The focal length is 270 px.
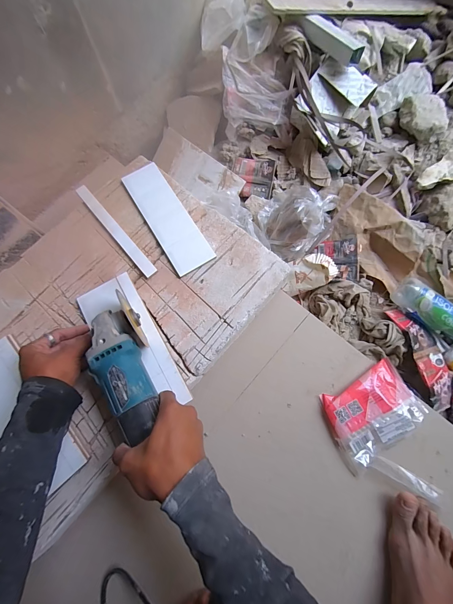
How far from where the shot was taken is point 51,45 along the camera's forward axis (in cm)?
44.0

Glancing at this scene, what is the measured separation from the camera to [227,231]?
0.500 m

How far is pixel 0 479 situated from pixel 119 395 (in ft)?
0.440

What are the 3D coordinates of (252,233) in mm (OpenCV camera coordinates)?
(54, -140, 555)

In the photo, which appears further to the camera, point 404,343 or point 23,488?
point 404,343

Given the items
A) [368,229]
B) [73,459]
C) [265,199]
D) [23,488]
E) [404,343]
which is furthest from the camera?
[265,199]

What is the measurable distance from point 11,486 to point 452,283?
764 mm

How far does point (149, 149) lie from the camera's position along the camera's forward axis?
0.725m

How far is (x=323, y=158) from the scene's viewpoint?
24.21 inches

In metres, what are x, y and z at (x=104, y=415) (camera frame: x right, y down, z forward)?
(-0.189, 0.176, 0.419)

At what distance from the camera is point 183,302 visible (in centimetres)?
46.5

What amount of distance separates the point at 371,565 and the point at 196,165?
0.823 meters

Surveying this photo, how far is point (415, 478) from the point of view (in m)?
0.428

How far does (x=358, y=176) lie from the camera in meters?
0.625

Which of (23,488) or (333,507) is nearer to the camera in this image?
(23,488)

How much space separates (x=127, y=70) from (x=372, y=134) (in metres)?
0.547

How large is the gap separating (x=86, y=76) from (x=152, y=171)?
200 mm

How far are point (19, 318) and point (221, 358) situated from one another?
35.9 cm

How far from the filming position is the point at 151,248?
0.496m

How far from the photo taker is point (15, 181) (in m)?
0.514

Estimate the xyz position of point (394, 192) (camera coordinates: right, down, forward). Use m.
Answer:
(0.367, -0.241, 0.591)

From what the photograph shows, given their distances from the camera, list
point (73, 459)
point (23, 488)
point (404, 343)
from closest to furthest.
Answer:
point (23, 488), point (73, 459), point (404, 343)
